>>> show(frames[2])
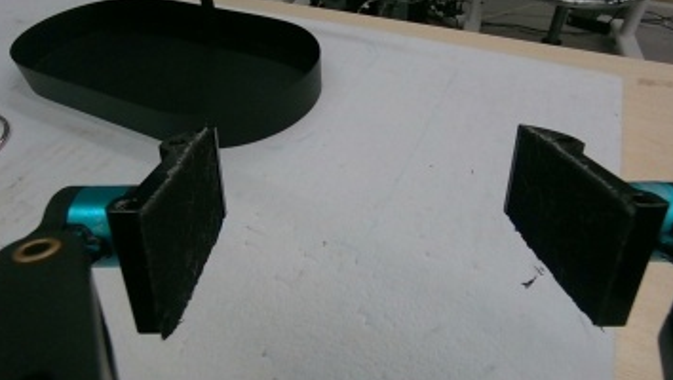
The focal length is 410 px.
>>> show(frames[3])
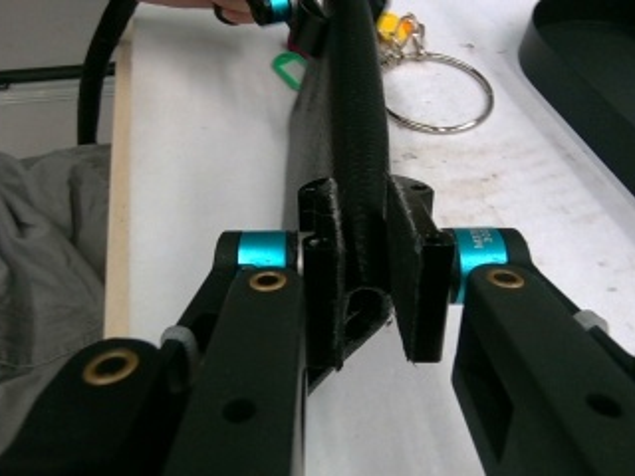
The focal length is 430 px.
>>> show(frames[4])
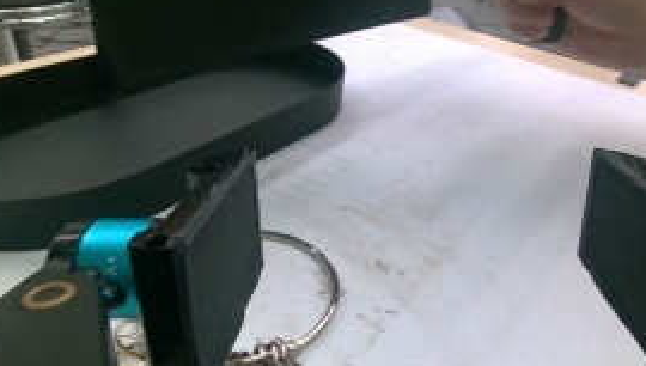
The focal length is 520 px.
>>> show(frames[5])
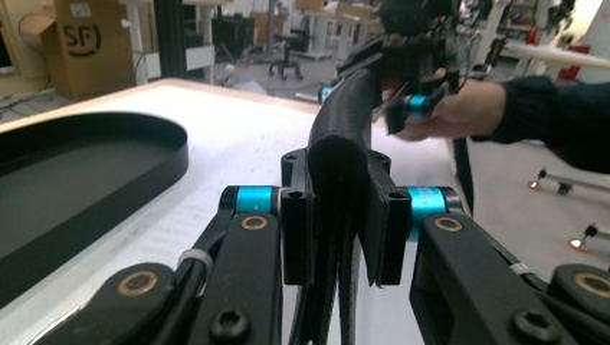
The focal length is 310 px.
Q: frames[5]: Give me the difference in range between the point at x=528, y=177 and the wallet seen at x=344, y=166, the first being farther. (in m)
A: About 2.042 m
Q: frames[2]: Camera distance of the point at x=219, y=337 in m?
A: About 0.192 m
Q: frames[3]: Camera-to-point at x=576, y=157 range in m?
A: About 0.261 m
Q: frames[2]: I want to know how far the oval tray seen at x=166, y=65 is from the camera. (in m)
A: About 0.379 m
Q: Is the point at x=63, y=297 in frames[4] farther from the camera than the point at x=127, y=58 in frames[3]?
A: No
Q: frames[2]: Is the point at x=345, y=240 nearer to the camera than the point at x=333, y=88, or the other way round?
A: The point at x=345, y=240
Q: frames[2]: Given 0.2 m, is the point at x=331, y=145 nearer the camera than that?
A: No
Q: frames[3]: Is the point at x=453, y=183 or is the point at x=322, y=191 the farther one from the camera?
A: The point at x=453, y=183
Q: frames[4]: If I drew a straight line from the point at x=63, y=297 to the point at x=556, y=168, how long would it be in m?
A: About 0.346 m
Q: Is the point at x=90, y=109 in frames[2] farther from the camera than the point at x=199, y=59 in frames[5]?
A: No
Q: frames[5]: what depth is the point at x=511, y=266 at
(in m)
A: About 0.063 m
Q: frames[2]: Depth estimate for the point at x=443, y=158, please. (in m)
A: About 0.272 m
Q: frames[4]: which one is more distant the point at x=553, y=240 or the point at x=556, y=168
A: The point at x=556, y=168
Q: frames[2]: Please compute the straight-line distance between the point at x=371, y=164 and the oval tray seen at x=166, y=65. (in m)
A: About 0.234 m
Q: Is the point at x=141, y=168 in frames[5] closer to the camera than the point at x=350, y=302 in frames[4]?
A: No
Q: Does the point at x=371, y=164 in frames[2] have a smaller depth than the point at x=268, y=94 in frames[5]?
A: Yes
